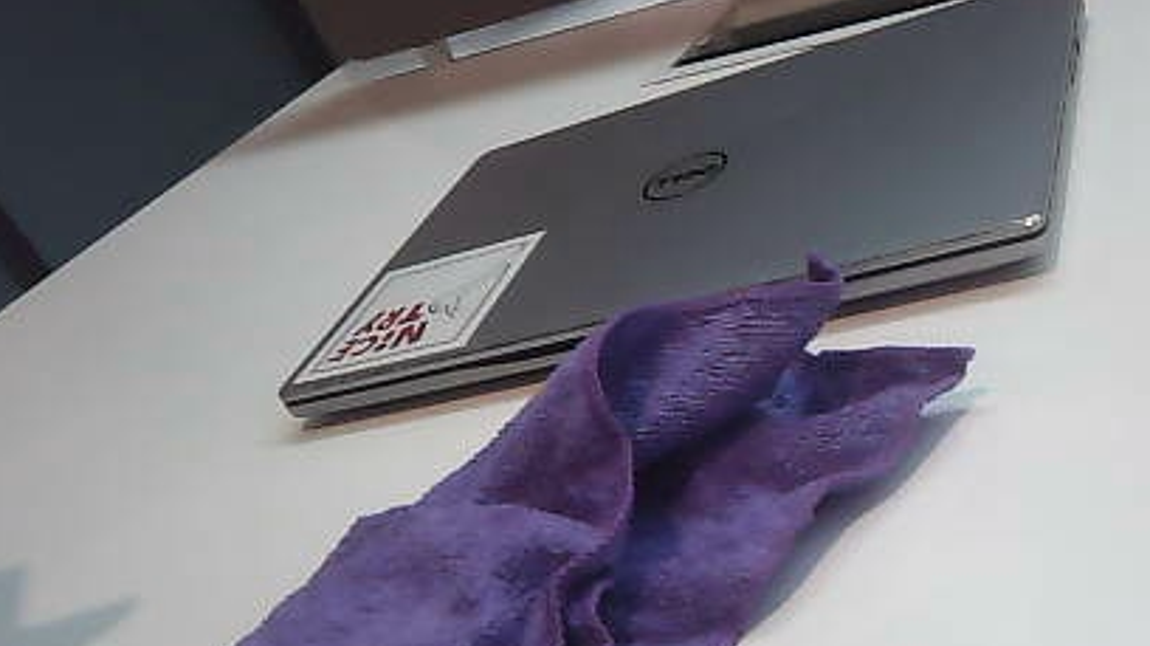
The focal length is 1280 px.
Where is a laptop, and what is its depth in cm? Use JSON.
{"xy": [894, 153], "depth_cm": 49.0}
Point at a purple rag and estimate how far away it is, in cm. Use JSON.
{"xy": [531, 619], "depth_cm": 32.1}
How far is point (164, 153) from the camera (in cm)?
190.3
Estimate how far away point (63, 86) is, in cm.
177.8
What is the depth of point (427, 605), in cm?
33.2
